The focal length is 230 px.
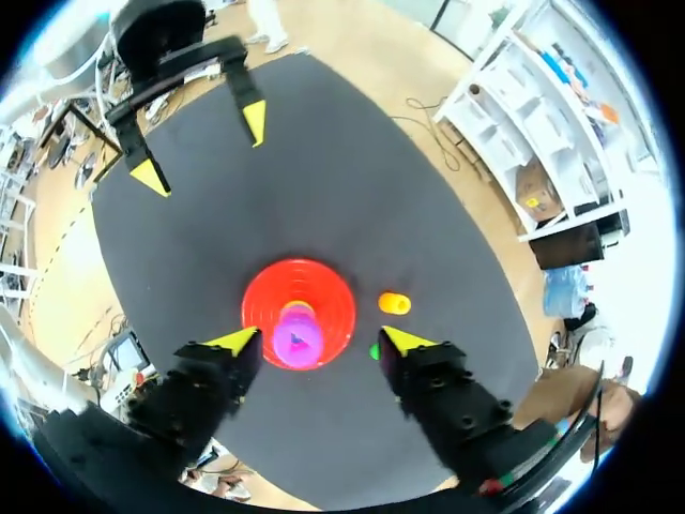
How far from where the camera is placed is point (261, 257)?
345 mm

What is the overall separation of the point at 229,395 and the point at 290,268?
0.261 m

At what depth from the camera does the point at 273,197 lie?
36.2cm

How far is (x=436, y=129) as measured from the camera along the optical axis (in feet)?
4.376

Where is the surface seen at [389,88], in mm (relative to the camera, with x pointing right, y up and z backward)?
(456, 1234, -1361)

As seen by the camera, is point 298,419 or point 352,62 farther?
point 352,62

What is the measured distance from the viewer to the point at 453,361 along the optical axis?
65 mm

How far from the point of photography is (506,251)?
48.75 inches

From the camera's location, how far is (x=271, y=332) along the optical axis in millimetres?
304

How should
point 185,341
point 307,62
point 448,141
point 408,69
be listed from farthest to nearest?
point 408,69, point 448,141, point 307,62, point 185,341

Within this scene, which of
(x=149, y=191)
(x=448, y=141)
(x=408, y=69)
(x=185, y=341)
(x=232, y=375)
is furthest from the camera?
(x=408, y=69)

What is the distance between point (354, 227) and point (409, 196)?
4.91 inches

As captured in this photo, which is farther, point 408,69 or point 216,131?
point 408,69

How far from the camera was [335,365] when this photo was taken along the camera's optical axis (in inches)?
13.09

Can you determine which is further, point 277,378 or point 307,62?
point 307,62

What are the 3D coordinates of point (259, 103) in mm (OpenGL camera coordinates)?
(-58, 122, -153)

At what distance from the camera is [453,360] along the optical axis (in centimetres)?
6.5

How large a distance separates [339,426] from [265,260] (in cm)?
32.3

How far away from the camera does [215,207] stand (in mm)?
347

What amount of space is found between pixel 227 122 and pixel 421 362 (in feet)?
1.605

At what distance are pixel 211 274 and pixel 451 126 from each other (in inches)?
67.57

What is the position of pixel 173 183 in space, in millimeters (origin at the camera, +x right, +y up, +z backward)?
(-294, 126, -343)

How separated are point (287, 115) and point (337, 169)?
0.161 metres
